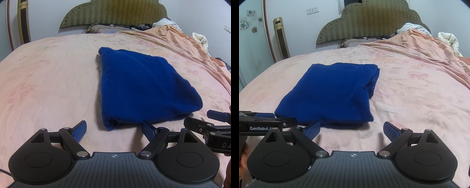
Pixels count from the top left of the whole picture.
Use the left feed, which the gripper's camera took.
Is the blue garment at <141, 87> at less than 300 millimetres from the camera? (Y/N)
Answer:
Y
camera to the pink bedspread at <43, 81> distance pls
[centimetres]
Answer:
around 22.9 centimetres
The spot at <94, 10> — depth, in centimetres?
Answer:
around 106.0 centimetres
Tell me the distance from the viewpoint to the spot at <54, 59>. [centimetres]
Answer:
around 31.6 centimetres
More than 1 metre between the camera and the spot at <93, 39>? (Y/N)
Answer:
N
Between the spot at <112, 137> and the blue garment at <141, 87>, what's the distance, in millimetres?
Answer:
around 105 millimetres
